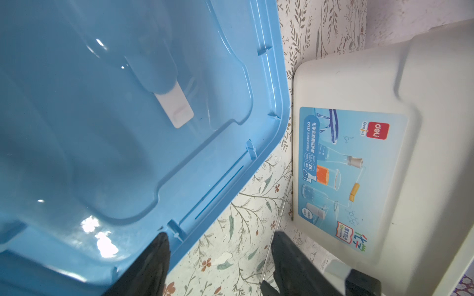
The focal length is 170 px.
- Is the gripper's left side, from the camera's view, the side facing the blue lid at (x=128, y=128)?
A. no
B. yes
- B.
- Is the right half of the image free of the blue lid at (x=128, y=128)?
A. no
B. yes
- B.
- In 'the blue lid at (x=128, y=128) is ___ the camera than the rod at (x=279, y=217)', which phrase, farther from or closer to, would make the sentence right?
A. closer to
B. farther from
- A.
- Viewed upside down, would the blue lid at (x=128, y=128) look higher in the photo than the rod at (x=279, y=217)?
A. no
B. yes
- A.
